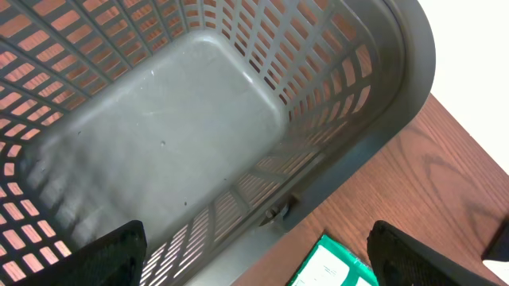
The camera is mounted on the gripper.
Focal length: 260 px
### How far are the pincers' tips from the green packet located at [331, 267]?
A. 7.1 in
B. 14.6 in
B.

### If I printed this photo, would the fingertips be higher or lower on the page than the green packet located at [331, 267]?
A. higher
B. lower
A.

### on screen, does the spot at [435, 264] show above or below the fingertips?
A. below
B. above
A.

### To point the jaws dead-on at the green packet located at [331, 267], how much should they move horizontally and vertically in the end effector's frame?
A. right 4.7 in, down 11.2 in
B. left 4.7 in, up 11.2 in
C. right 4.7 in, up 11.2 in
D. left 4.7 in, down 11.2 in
A.

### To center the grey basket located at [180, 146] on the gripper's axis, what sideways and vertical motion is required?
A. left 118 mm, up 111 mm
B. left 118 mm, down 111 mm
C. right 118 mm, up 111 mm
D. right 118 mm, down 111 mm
B.

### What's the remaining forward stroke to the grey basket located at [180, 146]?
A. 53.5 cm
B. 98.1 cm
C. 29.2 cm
C.

